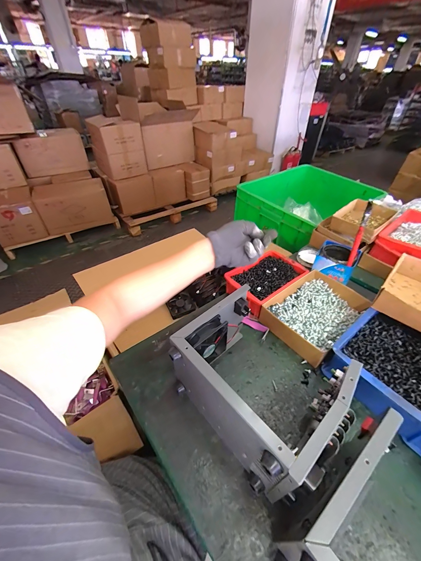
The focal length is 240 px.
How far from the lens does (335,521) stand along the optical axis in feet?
0.701

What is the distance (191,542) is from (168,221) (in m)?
2.287

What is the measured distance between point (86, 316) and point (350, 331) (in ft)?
1.505

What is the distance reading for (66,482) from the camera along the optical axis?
0.217 metres

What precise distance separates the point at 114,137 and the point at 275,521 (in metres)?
2.391

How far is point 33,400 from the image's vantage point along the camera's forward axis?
21.1cm

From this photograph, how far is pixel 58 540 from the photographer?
0.189m

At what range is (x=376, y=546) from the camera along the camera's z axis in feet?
0.987

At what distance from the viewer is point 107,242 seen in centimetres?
213.5

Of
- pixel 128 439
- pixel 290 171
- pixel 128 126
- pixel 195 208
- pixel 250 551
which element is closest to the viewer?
pixel 250 551

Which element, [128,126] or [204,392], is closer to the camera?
[204,392]

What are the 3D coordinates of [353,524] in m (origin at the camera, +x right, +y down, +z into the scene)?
(0.194, 0.330, 0.318)

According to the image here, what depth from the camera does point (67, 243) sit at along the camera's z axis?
2.083 meters

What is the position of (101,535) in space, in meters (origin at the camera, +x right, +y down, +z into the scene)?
(-0.102, 0.239, 0.223)

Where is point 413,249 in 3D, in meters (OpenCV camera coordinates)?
(0.545, -0.084, 0.630)

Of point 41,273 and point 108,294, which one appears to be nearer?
point 108,294

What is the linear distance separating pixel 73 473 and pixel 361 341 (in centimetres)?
48.6

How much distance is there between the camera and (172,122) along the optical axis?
7.467ft

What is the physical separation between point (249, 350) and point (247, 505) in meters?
0.245

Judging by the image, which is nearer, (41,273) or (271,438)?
(271,438)

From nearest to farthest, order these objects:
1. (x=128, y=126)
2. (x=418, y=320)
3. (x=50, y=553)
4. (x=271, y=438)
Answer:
(x=50, y=553)
(x=271, y=438)
(x=418, y=320)
(x=128, y=126)

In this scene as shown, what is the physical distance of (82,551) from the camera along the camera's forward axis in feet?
0.661

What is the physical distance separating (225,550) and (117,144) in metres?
2.404
